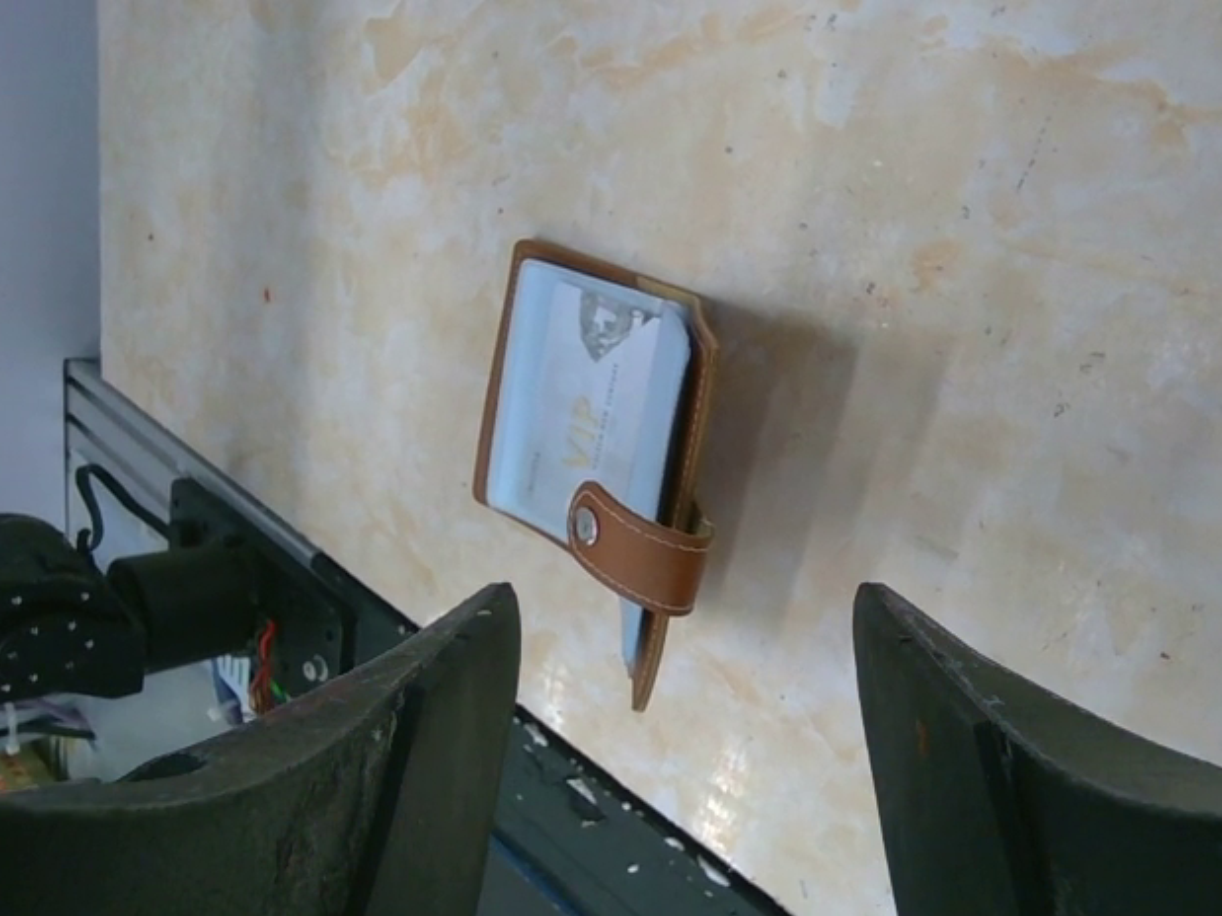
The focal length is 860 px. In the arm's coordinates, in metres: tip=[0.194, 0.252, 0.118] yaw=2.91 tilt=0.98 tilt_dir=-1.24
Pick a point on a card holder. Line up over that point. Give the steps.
Card holder: at (642, 553)
Spot straight below the gripper: (936, 527)
Error right in the picture ≈ -0.041 m
Error up in the picture ≈ -0.001 m
Picture right, in the arm's axes = (cos(yaw), sin(yaw)) = (cos(2.91), sin(2.91)) = (-0.973, 0.230)
Picture up, in the arm's axes = (-sin(yaw), cos(yaw)) = (-0.230, -0.973)
Move = error right × picture right + error up × picture up = -0.041 × (-0.973, 0.230) + (-0.001) × (-0.230, -0.973) = (0.040, -0.008) m
New position = tip + move = (0.194, 0.252) + (0.040, -0.008) = (0.234, 0.244) m
Distance to move = √(0.040² + (-0.008)²) = 0.041 m
Lined up to begin with (within 0.02 m)? 0.041 ≥ 0.02, so no
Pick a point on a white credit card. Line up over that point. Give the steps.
White credit card: at (595, 344)
Spot straight below the gripper: (936, 527)
Error right in the picture ≈ -0.116 m
Error up in the picture ≈ 0.053 m
Picture right, in the arm's axes = (cos(yaw), sin(yaw)) = (cos(2.91), sin(2.91)) = (-0.973, 0.230)
Picture up, in the arm's axes = (-sin(yaw), cos(yaw)) = (-0.230, -0.973)
Move = error right × picture right + error up × picture up = -0.116 × (-0.973, 0.230) + 0.053 × (-0.230, -0.973) = (0.101, -0.078) m
New position = tip + move = (0.194, 0.252) + (0.101, -0.078) = (0.295, 0.174) m
Distance to move = √(0.101² + (-0.078)²) = 0.128 m
Lined up to begin with (within 0.02 m)? 0.128 ≥ 0.02, so no
